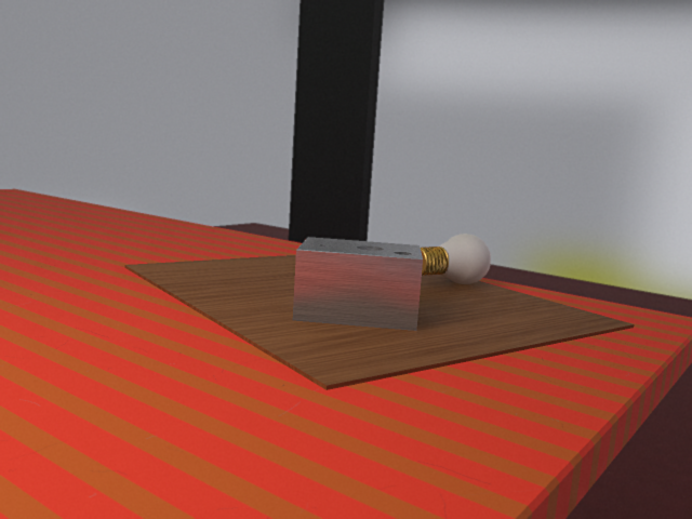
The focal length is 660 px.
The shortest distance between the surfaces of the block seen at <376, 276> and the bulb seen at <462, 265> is 0.071 metres.
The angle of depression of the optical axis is 10°.
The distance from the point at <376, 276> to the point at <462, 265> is 0.166 metres.
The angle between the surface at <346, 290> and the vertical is 0°.
